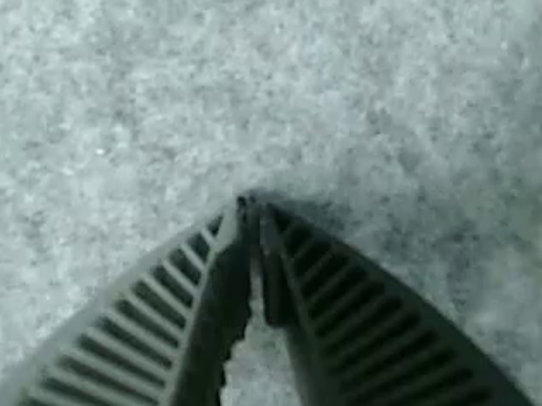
Work out how far the point at column 57, row 66 is from the camera's viewpoint.
11.9 centimeters
How far does the point at column 446, row 384 lie from the point of view of this shot?
8.9 centimeters
How much distance separates the camera from the point at column 291, row 288?
10.6 centimeters
From the camera, how far is the point at column 300, row 303?
10.3 centimeters
How far does the point at column 19, row 241 lie from the point of view of this shot?
12.8 centimeters
I'd like the distance from the camera to the point at column 314, row 128.
11.9 centimeters
What's the spatial distance between the point at column 300, row 303 and the point at column 291, row 288?
0.3 centimeters
